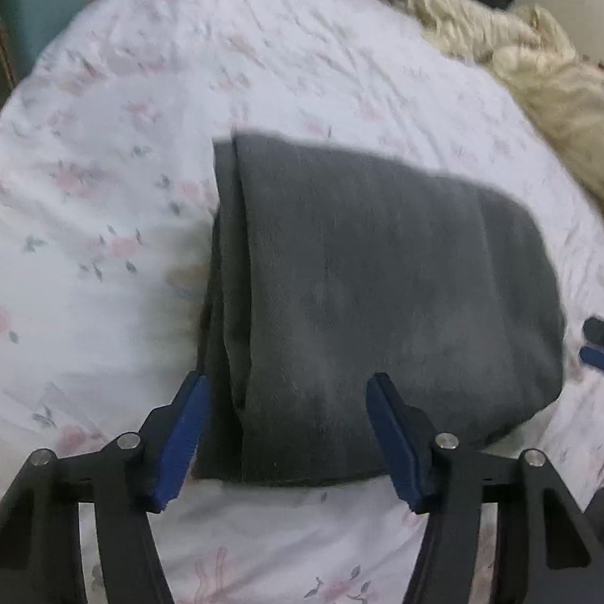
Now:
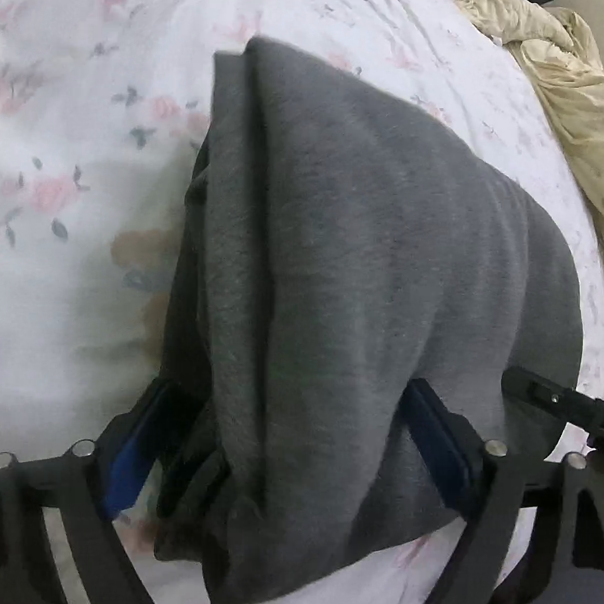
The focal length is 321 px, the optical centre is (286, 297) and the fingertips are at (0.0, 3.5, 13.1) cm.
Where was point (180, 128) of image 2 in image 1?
[200, 200]
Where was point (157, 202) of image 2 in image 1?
[192, 248]
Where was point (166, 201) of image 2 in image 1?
[198, 247]
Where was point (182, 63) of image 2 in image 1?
[196, 155]
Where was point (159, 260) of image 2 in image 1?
[196, 282]
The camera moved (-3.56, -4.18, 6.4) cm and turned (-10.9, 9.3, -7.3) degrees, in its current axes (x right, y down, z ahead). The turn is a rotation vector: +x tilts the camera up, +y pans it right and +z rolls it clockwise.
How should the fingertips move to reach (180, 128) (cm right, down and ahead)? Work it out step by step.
Same point in image 1: (200, 200)
Lens distortion: too large to triangulate
Estimated depth ≈ 13.6 cm
Right of the camera ≈ -5.2 cm
Down from the camera ≈ -8.3 cm
Offset = (right, down, depth) - fingertips = (-5.2, -8.3, 13.6) - (0.0, 3.5, 13.1) = (-5.2, -11.8, 0.5) cm
Between the fingers? no
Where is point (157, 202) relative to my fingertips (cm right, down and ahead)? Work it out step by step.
Same point in image 1: (192, 248)
Lens distortion: too large to triangulate
Estimated depth ≈ 12.6 cm
Right of the camera ≈ -5.6 cm
Down from the camera ≈ -4.1 cm
Offset = (right, down, depth) - fingertips = (-5.6, -4.1, 12.6) - (0.0, 3.5, 13.1) = (-5.6, -7.6, -0.5) cm
Between the fingers? no
